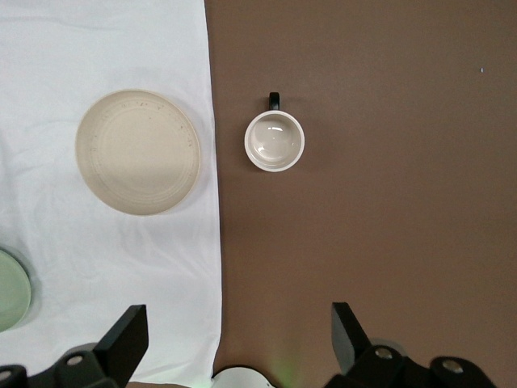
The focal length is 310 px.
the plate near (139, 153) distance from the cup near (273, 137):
249 millimeters
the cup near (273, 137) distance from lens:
570 millimeters
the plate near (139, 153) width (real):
225 millimeters
